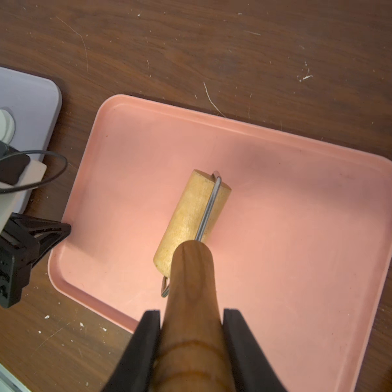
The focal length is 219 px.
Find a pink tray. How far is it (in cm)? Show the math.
Location: (298, 238)
Endpoints: (68, 199), (383, 287)
Size in pixels = √((383 − 68)² + (287 − 199)²) = 327 px
True size ≈ 40.1 cm
Distance = focal length × true size / size in pixels = 219 × 40.1 / 327 = 26.9 cm
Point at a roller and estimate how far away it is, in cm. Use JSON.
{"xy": [191, 217], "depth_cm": 19.4}
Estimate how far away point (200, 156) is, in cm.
29.4
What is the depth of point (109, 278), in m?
0.298
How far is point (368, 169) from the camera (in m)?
0.248
